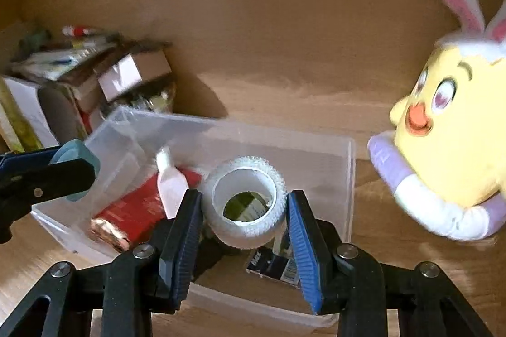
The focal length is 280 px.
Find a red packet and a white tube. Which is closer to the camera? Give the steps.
Red packet: pixel (130, 210), depth ≈ 25.5 cm
White tube: pixel (171, 183), depth ≈ 28.9 cm
Compare the depths: 25.5 < 28.9
Closer to the camera: red packet
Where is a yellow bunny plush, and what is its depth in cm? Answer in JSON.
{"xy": [465, 128], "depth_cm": 15.8}
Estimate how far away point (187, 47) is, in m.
0.359
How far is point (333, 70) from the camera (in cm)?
31.6
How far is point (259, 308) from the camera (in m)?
0.134
